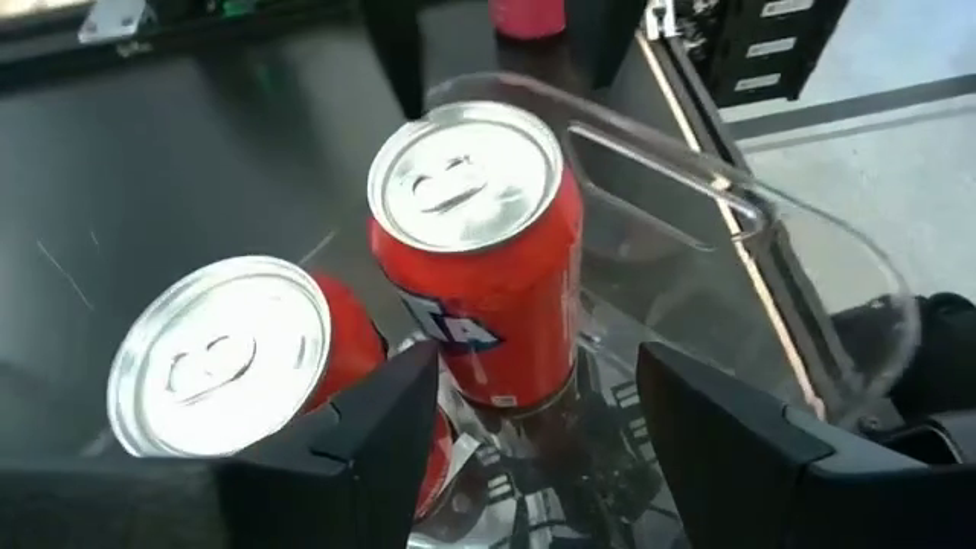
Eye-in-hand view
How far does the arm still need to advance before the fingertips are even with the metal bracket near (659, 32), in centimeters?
29.1 cm.
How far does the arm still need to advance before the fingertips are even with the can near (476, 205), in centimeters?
2.4 cm.
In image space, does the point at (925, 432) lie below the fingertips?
Yes.
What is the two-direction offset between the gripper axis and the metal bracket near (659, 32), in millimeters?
107 mm to the right, 101 mm up.
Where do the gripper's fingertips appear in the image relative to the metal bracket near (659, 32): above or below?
Below.
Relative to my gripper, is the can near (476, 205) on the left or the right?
Left.
